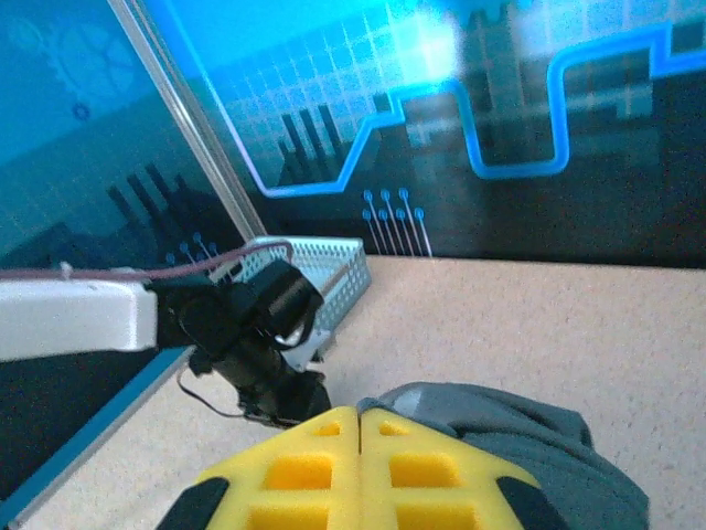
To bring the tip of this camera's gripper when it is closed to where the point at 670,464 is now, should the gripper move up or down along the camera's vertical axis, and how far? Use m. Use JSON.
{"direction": "down", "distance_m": 0.138}

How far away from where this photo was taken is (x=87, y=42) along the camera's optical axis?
2.400 feet

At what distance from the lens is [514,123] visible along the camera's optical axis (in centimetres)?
56.2

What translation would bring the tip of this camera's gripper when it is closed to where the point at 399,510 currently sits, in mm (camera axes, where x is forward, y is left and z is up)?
(-36, -5, 3)

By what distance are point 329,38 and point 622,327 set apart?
55.1cm

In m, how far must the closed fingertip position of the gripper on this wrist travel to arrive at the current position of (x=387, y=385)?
0.490

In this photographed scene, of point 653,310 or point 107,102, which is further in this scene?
point 107,102

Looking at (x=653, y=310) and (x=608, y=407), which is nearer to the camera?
(x=608, y=407)

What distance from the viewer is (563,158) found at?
1.823 feet

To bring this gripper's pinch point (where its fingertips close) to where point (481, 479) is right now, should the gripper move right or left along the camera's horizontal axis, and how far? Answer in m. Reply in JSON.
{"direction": "right", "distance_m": 0.017}

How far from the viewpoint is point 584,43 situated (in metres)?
0.470

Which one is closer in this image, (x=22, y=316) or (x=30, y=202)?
(x=22, y=316)

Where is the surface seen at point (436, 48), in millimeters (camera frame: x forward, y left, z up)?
(555, -106, 286)

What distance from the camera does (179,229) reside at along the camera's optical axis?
0.877 m

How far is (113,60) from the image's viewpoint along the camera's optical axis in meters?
0.765

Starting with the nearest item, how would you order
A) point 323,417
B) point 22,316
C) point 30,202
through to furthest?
point 323,417, point 22,316, point 30,202

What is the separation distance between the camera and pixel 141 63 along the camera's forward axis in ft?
2.634

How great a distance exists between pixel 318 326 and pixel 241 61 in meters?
0.470

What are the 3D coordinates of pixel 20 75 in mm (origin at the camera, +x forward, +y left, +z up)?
(663, 518, 300)

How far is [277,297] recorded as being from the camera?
41.3 centimetres

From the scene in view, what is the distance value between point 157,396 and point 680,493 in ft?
2.319

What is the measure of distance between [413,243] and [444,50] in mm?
329

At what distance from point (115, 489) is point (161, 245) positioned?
0.440 metres

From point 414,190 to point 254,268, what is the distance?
382mm

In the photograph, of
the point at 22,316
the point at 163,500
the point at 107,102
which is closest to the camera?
the point at 22,316

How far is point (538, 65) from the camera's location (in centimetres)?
50.6

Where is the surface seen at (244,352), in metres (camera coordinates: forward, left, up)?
(0.400, 0.102, -0.077)
